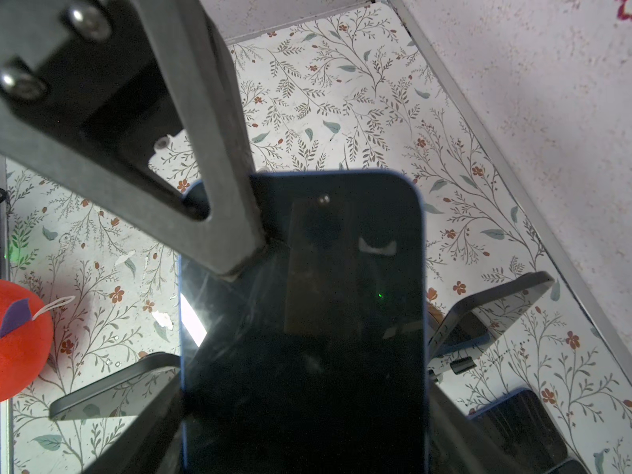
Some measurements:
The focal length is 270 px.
The distance between the lens and the spot at column 463, row 203 is 400 millimeters.
The depth of the spot at column 265, row 179 is 74 millimeters.
Looking through the camera, the spot at column 611, row 16 is about 287 millimeters away.
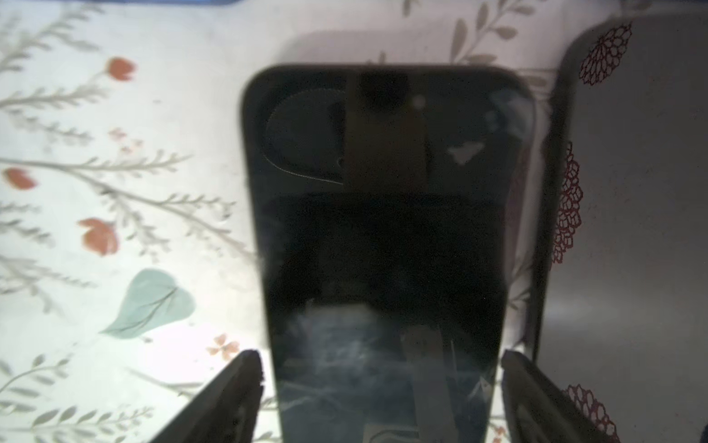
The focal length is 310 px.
The distance between the lens and the spot at column 220, row 238 is 97 millimeters.
The depth of the spot at column 589, row 93 is 68 millimeters.
Looking through the camera, the spot at column 512, row 414 is about 88 millimeters away.
